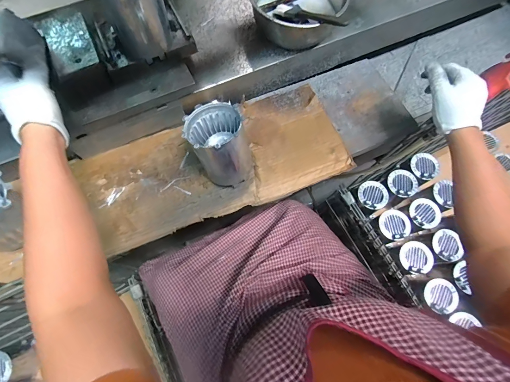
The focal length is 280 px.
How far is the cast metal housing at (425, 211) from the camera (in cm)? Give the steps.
Opposite edges: (409, 213), (441, 213)
True size ≈ 9.3 cm
Size in pixels = 441 − 409 = 32 px
Distance = focal length × true size ÷ size in pixels = 280 × 9.3 ÷ 32 = 81.4 cm
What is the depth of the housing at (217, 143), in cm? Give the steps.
Opposite edges: (206, 103), (232, 186)
True size ≈ 14.9 cm
Size in pixels = √((232 − 206)² + (186 − 103)²) = 87 px
Distance = focal length × true size ÷ size in pixels = 280 × 14.9 ÷ 87 = 48.0 cm
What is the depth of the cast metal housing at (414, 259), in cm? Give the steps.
Opposite edges: (399, 257), (434, 257)
True size ≈ 9.5 cm
Size in pixels = 434 − 399 = 35 px
Distance = focal length × true size ÷ size in pixels = 280 × 9.5 ÷ 35 = 76.0 cm
